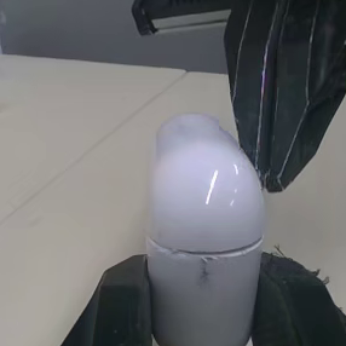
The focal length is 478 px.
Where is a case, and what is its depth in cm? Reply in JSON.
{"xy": [205, 252], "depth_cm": 7.5}
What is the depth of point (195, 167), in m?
0.08
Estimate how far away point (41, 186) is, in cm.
37.0
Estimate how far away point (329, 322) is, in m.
0.07
